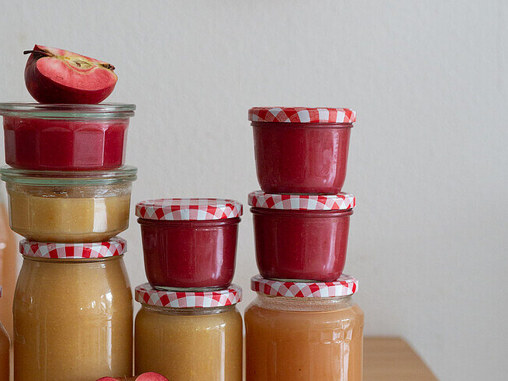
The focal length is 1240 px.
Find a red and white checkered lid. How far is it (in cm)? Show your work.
Pixel: (303, 116)
Edges: (247, 114), (355, 116)
Size in the image = sqrt((355 - 247)**2 + (116 - 114)**2) = 108 px
True size ~ 8.6 cm
Depth = focal length * true size / size in the image = 1240 * 8.6 / 108 = 98.7 cm
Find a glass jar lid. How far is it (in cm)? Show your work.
Pixel: (67, 177)
Edges: (1, 177), (136, 177)
Size in the image = 136 - 1 = 135 px
True size ~ 10.9 cm
Depth = focal length * true size / size in the image = 1240 * 10.9 / 135 = 100.1 cm
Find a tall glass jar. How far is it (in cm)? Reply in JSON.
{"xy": [67, 337], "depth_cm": 99.2}
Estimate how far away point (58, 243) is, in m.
0.997
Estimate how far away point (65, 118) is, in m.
0.988
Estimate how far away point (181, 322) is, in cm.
100.3
